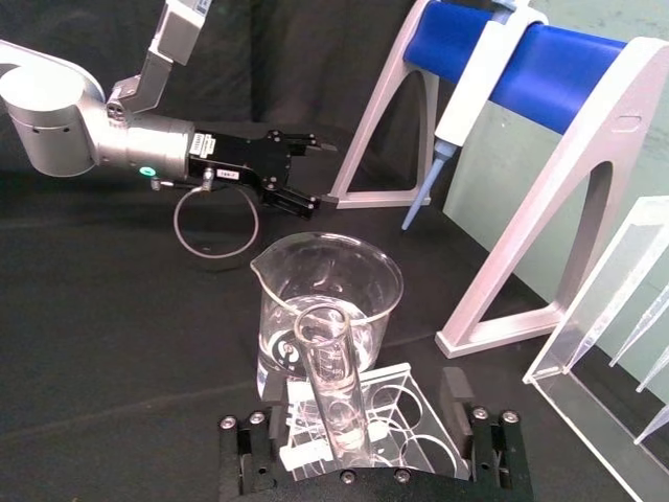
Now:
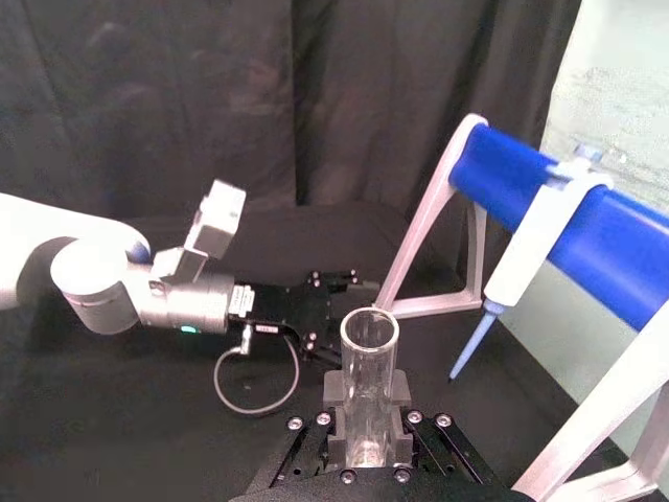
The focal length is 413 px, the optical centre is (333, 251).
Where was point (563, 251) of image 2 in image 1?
[505, 88]
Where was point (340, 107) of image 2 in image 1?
[297, 18]
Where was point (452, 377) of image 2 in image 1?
[403, 229]
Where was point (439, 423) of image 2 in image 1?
on the gripper
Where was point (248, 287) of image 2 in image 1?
[209, 135]
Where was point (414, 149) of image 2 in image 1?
[368, 71]
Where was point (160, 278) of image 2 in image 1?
[120, 100]
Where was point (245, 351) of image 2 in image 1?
[206, 189]
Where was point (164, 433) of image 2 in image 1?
[121, 280]
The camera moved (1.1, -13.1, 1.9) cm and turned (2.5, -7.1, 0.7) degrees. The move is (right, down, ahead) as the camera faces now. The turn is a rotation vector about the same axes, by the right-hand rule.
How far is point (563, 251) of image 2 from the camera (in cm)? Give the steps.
Match in image 1: (505, 88)
Lens distortion: small
With the camera's turn undone = (505, 88) rotated by (-2.5, 7.1, -0.7) degrees = (563, 97)
Disparity in y = 97 − 251 = -154 px
Pixels from centre = 97 − 251 = -154 px
Depth = (focal length × move down − pixels from centre × move ahead) ÷ disparity = (413 × (-13.1) − (-154) × 1.9) ÷ (-154) = (-5410.3 − (-292.6)) ÷ (-154) = -5117.7 ÷ (-154) = 33.2 cm
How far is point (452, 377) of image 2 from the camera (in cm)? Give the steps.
Match in image 1: (403, 229)
Lens distortion: small
With the camera's turn undone = (403, 229) rotated by (-2.5, 7.1, -0.7) degrees = (457, 245)
Disparity in y = 245 − 377 = -132 px
Pixels from centre = 245 − 251 = -6 px
Depth = (focal length × move down − pixels from centre × move ahead) ÷ disparity = (413 × (-13.1) − (-6) × 1.9) ÷ (-132) = (-5410.3 − (-11.4)) ÷ (-132) = -5398.9 ÷ (-132) = 40.9 cm
